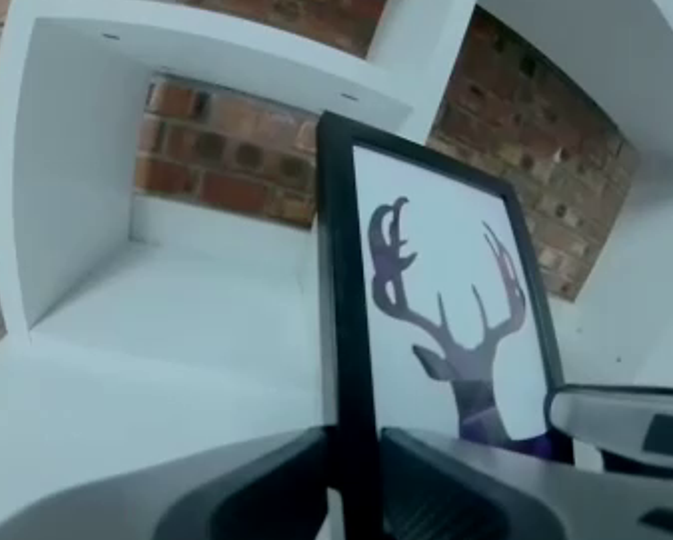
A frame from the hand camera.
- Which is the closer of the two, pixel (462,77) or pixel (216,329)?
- Pixel (216,329).
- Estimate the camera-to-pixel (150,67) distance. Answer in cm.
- Around 28.3 centimetres.
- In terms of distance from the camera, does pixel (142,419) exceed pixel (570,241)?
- No.
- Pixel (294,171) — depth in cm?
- Around 48.0 centimetres.
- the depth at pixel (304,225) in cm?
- Around 51.9 centimetres.
